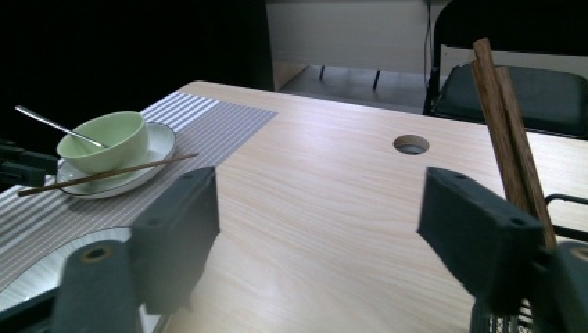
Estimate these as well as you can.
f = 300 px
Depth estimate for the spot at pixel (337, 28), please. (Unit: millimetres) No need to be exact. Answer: 1595 millimetres
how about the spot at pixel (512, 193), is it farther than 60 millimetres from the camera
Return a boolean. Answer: True
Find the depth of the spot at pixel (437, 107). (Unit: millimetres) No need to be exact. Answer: 935 millimetres
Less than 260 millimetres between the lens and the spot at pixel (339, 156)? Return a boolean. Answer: False
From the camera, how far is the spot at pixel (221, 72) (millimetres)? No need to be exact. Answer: 1766 millimetres
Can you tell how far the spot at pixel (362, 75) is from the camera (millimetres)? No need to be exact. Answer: 2153 millimetres
